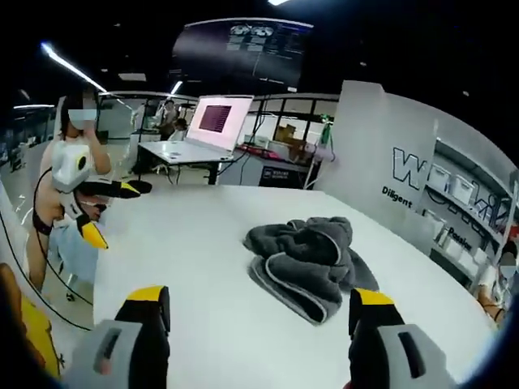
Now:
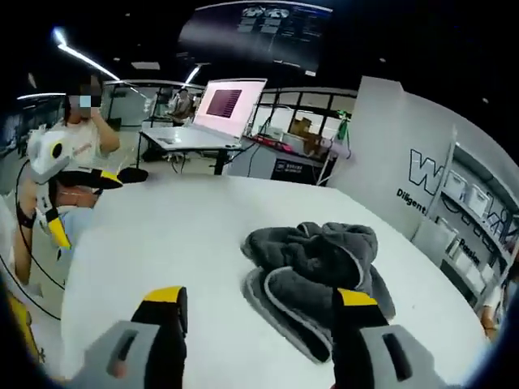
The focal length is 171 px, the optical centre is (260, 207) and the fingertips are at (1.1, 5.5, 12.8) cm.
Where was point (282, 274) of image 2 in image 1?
[278, 258]
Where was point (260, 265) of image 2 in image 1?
[260, 254]
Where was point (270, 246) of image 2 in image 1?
[266, 240]
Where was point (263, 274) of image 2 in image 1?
[263, 260]
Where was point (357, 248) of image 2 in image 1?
[334, 232]
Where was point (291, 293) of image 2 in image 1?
[286, 271]
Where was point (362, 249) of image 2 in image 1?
[339, 233]
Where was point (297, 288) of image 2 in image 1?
[290, 267]
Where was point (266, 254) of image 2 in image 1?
[264, 245]
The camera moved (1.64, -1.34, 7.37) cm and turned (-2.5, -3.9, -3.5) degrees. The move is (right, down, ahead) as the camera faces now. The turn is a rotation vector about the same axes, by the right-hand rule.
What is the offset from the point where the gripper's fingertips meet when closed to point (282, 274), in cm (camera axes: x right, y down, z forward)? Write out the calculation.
Match in image 1: (278, 258)
Lens distortion: too large to triangulate
Depth ≈ 22.9 cm
Right of the camera ≈ 3.2 cm
Down from the camera ≈ 9.6 cm
Offset = (right, down, depth) - fingertips = (3.2, 9.6, 22.9) - (1.1, 5.5, 12.8) = (2.1, 4.1, 10.1) cm
Between the fingers? no
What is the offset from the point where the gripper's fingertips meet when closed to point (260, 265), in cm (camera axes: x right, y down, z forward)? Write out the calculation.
Match in image 1: (260, 254)
Lens distortion: small
With the camera's turn undone = (260, 254) rotated by (2.5, 3.9, 3.5) degrees = (269, 246)
Parallax in y = 246 - 265 = -19 px
Pixels from centre = 246 - 207 = 39 px
Depth = (focal length · move down - pixels from centre · move ahead) / parallax = (171 · (-1.34) - 39 · 7.37) / (-19) = (-229.14 - 287.43) / (-19) = -516.57 / (-19) = 27.2 cm
Right of the camera ≈ 0.0 cm
Down from the camera ≈ 9.6 cm
Offset = (right, down, depth) - fingertips = (0.0, 9.6, 27.2) - (1.1, 5.5, 12.8) = (-1.1, 4.1, 14.4) cm
Between the fingers? no
